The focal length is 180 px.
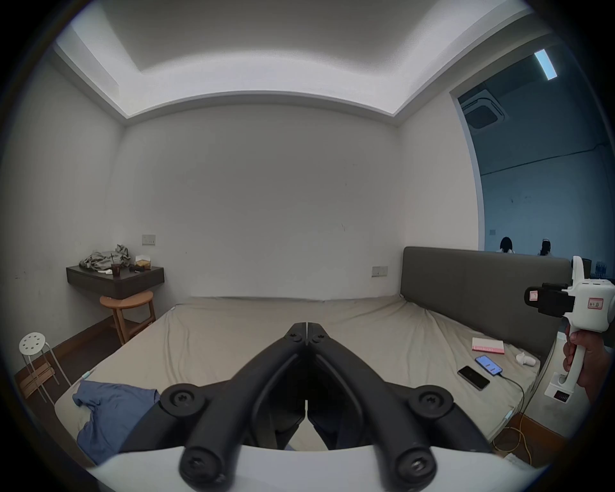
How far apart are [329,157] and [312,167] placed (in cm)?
19.3

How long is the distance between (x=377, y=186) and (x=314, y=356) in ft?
5.81

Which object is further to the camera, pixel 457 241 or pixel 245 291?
pixel 245 291

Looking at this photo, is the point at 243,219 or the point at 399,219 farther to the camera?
the point at 399,219

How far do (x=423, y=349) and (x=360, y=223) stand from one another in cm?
114.9

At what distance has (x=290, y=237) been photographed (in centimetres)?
149.1

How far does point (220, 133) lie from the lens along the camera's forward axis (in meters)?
1.35

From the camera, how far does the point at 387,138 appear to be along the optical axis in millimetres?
1613

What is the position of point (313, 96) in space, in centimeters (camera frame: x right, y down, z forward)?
(6.0, -141.0, 133.4)

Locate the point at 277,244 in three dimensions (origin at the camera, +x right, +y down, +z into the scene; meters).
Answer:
(-0.247, -0.016, 1.477)

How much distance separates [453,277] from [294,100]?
6.602ft

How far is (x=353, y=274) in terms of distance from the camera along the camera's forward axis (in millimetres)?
1590

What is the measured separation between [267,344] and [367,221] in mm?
1293

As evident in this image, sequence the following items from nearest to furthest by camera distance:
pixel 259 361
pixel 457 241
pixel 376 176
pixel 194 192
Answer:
pixel 259 361, pixel 457 241, pixel 194 192, pixel 376 176

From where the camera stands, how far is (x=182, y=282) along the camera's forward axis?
135.4 centimetres

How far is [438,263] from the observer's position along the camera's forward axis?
1146 mm

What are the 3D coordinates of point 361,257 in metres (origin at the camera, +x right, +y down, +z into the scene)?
(0.488, 0.098, 1.596)

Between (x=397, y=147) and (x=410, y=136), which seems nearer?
(x=410, y=136)

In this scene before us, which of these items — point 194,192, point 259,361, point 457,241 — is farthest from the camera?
point 194,192

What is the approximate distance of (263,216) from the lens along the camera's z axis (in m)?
1.45

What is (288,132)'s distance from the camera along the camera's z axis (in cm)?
145.3

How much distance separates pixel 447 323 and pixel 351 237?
1.05m

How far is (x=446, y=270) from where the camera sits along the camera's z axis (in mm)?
1064
